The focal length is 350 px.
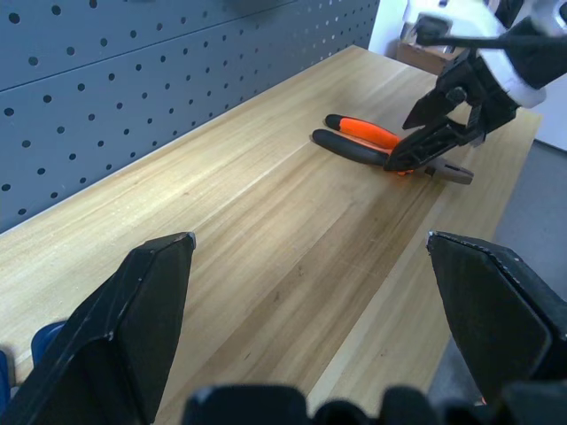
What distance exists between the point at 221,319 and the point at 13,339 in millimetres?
120

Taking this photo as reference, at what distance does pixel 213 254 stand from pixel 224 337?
0.209 ft

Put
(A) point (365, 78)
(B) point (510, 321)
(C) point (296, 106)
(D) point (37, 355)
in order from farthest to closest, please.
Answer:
(A) point (365, 78), (C) point (296, 106), (D) point (37, 355), (B) point (510, 321)

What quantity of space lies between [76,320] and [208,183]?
24.9 centimetres

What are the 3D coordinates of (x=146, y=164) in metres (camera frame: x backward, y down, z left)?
(-0.317, -0.045, 0.124)

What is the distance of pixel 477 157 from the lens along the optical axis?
37.1 centimetres

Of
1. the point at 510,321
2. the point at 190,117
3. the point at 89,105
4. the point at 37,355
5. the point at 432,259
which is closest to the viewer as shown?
the point at 510,321

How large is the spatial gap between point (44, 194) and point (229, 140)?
16.6 centimetres

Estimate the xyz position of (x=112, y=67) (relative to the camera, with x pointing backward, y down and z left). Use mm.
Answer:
(-257, -109, 126)

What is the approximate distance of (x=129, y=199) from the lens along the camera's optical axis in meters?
0.286

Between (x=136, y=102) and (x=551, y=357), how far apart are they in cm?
30.8

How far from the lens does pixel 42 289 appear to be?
0.738 feet

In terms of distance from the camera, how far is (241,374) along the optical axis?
0.665 ft

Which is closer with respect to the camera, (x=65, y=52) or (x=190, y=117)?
(x=65, y=52)

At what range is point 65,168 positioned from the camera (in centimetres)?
26.7

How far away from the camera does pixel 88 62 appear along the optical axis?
24.1 cm

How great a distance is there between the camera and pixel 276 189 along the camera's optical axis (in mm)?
310

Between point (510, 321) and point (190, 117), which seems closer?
point (510, 321)

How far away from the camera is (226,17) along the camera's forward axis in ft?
1.055

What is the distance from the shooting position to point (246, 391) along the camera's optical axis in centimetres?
4.7

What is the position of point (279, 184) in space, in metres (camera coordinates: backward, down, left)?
(-0.314, -0.026, 0.003)

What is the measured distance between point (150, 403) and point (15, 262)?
0.744 ft

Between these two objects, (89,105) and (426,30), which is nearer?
(426,30)
